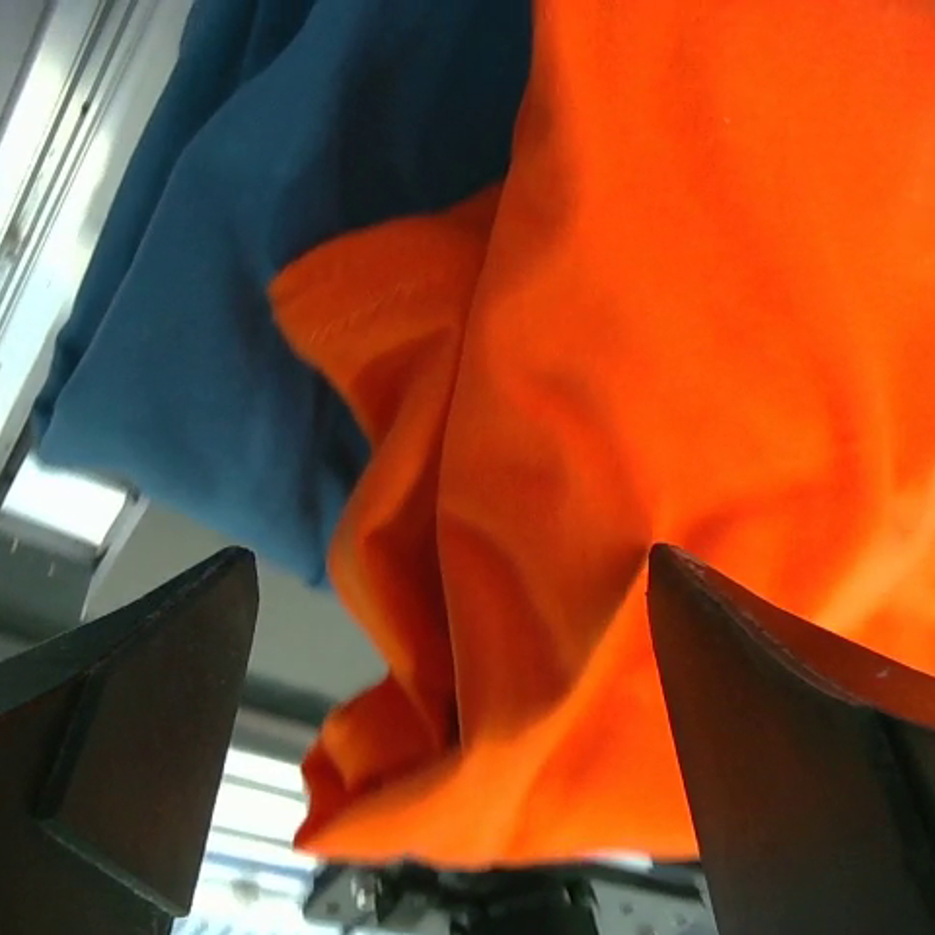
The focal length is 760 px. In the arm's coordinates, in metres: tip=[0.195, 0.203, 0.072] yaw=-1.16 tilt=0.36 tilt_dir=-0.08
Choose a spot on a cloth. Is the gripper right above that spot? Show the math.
Cloth: pixel (739, 326)
Spot straight below the gripper: (449, 566)
Gap right in the picture ~ 0.052 m
Gap up in the picture ~ 0.046 m
Picture right, in the arm's axes = (cos(yaw), sin(yaw)) = (cos(-1.16), sin(-1.16)) = (0.399, -0.917)
Picture up, in the arm's axes = (-sin(yaw), cos(yaw)) = (0.917, 0.399)
Move = gap right * picture right + gap up * picture up = 0.052 * (0.399, -0.917) + 0.046 * (0.917, 0.399) = (0.063, -0.029) m
Goal = tip + move = (0.195, 0.203) + (0.063, -0.029) = (0.258, 0.174) m
Distance to move = sqrt(0.063**2 + (-0.029)**2) = 0.069 m
Lined up (within 0.02 m)? 0.069 >= 0.02, so no
